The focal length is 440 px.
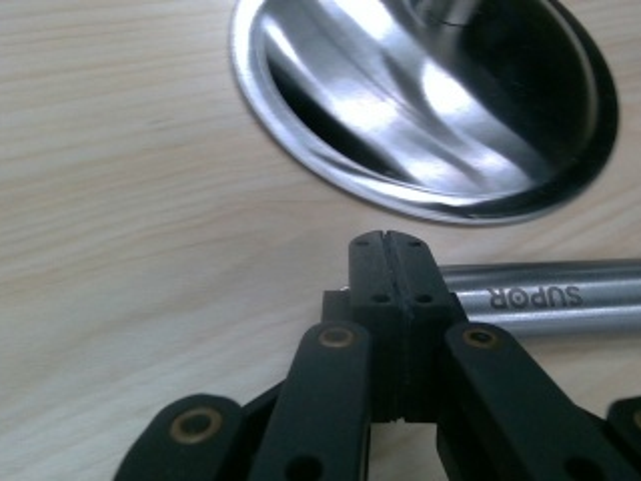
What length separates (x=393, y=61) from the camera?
152 millimetres

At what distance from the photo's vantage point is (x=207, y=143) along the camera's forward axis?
135 mm

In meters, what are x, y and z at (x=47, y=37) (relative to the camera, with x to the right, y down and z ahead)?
(-0.090, -0.067, 0.147)

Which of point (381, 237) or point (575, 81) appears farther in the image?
point (575, 81)

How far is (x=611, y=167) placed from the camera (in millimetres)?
150

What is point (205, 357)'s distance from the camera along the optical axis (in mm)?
108

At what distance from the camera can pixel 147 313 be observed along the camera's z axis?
0.111 metres

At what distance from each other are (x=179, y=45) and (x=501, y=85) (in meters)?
0.115

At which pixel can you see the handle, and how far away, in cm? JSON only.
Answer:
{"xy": [607, 295], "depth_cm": 11.3}

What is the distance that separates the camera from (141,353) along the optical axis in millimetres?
106

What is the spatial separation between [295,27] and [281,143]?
1.96 inches

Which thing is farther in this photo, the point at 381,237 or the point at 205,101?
the point at 205,101

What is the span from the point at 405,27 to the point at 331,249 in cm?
9.4

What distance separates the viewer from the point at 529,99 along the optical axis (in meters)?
0.154

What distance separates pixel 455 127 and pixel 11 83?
141 millimetres

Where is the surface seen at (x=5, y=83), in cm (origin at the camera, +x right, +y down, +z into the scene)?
(-9.6, -4.8, 13.7)

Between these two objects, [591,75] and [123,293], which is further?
[591,75]

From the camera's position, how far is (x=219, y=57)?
151mm
